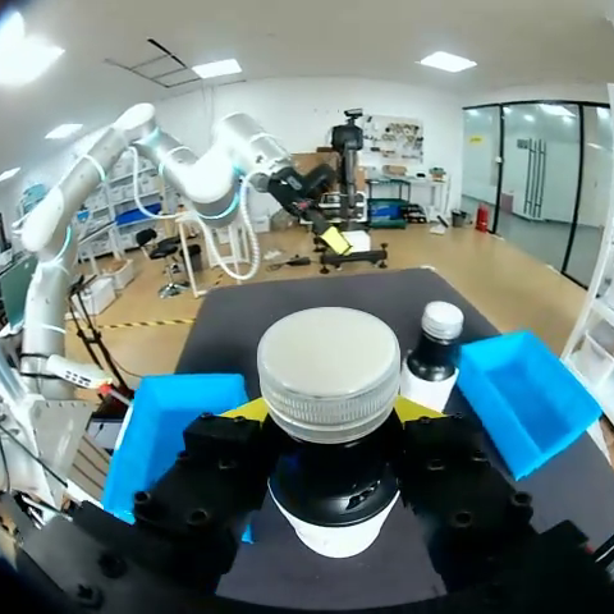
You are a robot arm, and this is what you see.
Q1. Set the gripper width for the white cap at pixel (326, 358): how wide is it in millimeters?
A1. 43 mm.

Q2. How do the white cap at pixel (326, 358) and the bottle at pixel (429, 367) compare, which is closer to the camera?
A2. The white cap.

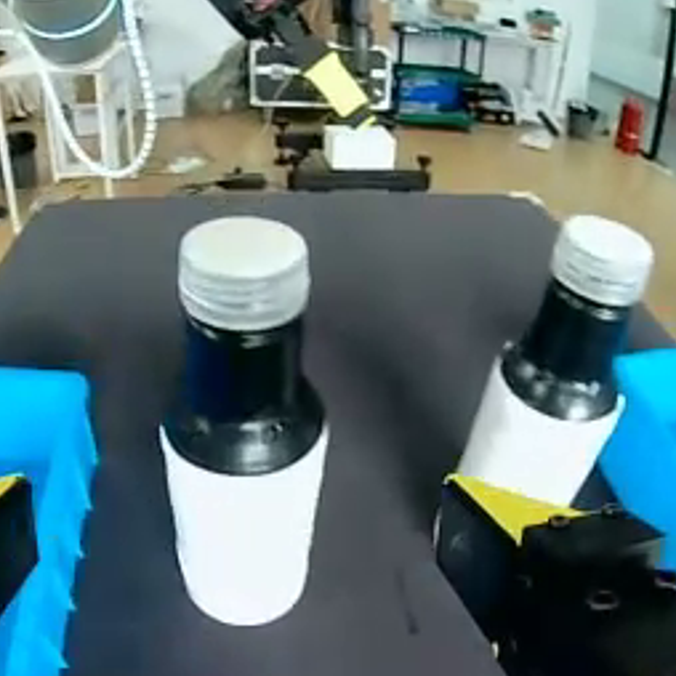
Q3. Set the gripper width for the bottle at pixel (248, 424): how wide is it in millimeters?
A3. 56 mm.

